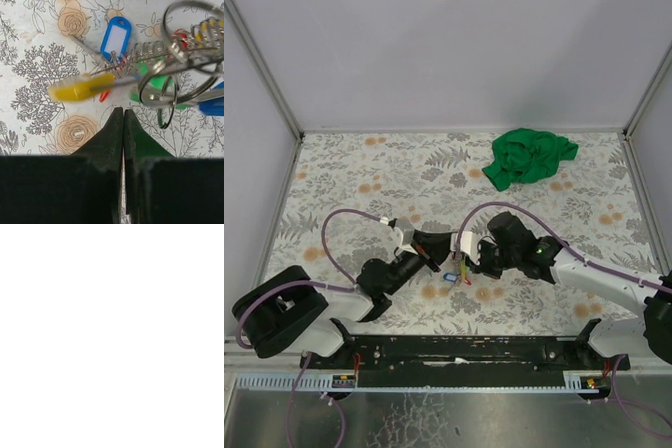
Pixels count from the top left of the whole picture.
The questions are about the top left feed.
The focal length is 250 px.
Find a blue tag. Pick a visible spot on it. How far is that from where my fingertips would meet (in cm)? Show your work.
Where the fingertips would meet: pixel (124, 115), depth ≈ 14.9 cm
Blue tag: pixel (115, 37), depth ≈ 22.7 cm
Forward = object depth − fingertip depth = 22.7 − 14.9 = 7.8 cm
Right of the fingertips ≈ -0.9 cm
Down from the fingertips ≈ -6.1 cm
Straight-line distance = √(forward² + right² + down²) = √(7.8² + (-0.9)² + (-6.1)²) = 9.9 cm
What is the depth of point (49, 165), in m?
0.03
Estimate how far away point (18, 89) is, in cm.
22.5
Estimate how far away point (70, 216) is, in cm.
3.1
